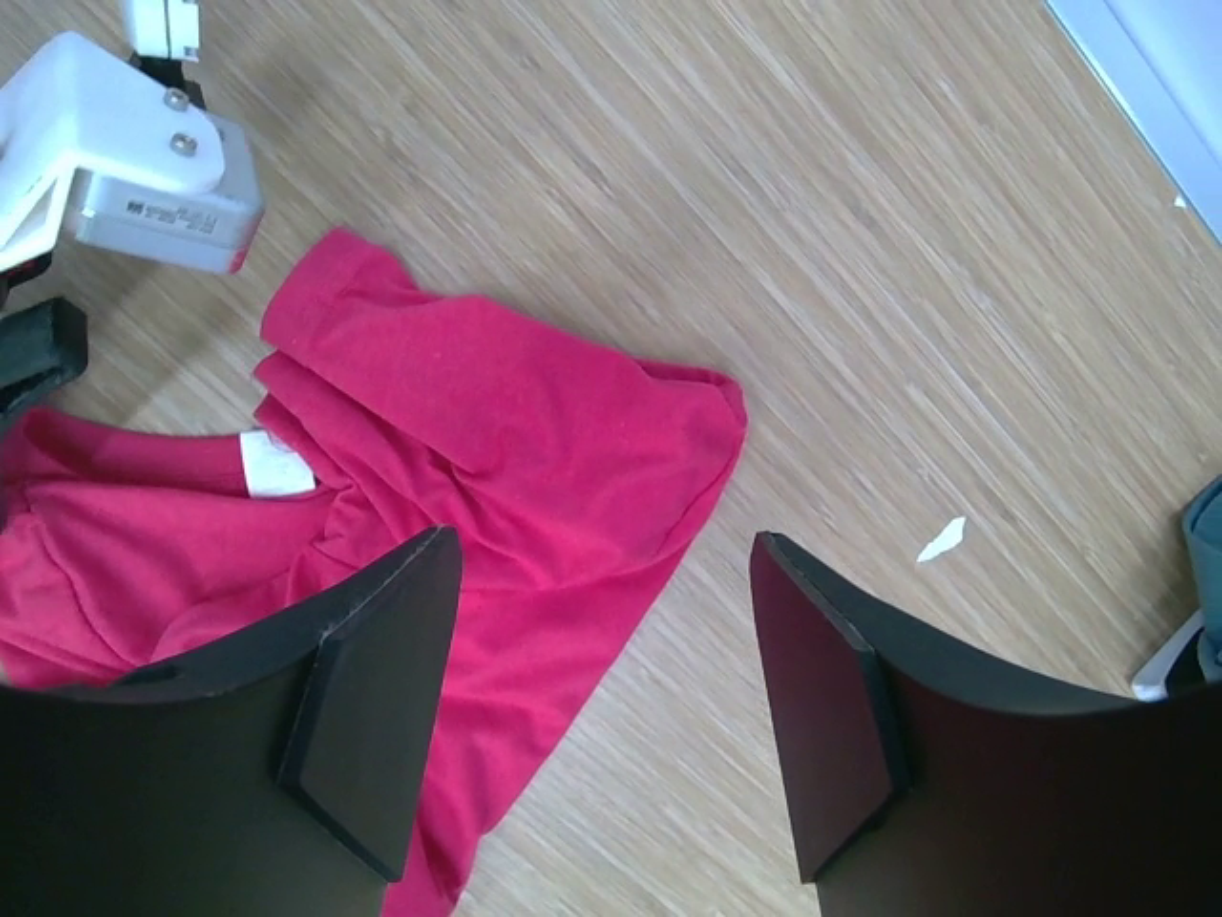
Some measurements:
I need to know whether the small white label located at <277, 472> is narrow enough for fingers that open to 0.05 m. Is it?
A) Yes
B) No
A
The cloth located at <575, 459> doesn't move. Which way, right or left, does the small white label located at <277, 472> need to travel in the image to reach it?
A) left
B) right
B
